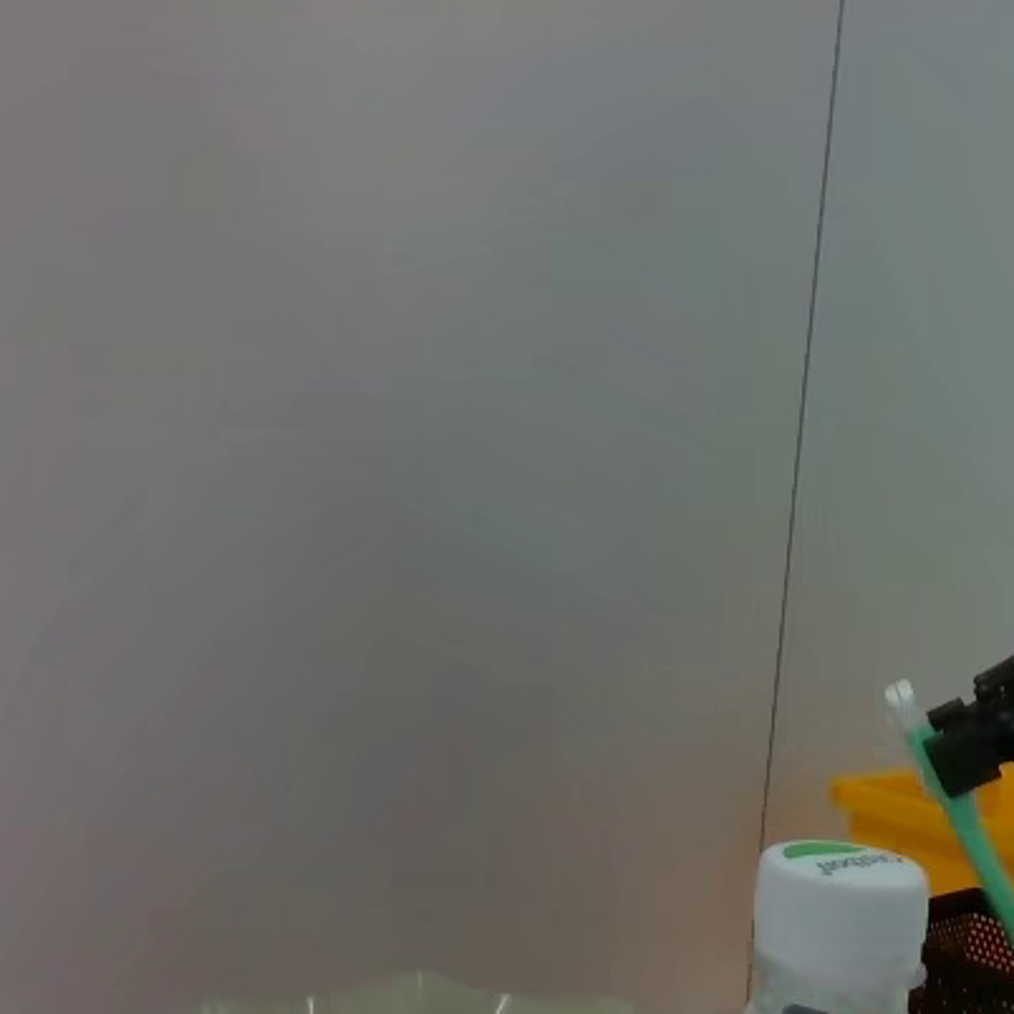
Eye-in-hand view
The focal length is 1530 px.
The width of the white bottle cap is 1.2 inches.
